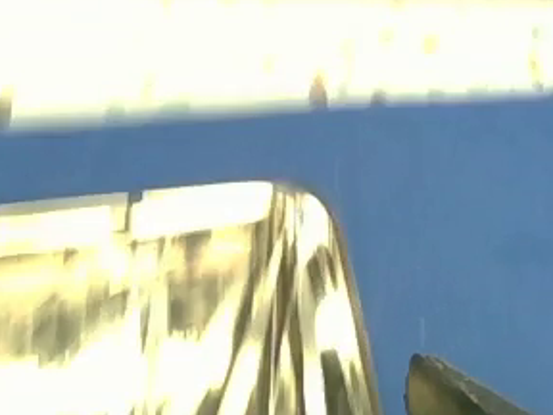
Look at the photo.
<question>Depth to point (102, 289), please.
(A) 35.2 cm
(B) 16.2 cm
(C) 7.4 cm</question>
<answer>A</answer>
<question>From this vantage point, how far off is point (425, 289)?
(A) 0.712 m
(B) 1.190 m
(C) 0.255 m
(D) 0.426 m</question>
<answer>D</answer>
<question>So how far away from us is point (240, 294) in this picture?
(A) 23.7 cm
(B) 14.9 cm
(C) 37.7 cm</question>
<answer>C</answer>
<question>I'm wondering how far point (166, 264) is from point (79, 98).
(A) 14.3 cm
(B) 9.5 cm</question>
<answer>B</answer>
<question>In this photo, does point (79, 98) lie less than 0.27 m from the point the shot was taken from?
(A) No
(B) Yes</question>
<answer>A</answer>
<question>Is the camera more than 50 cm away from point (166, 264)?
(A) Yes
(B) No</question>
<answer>B</answer>
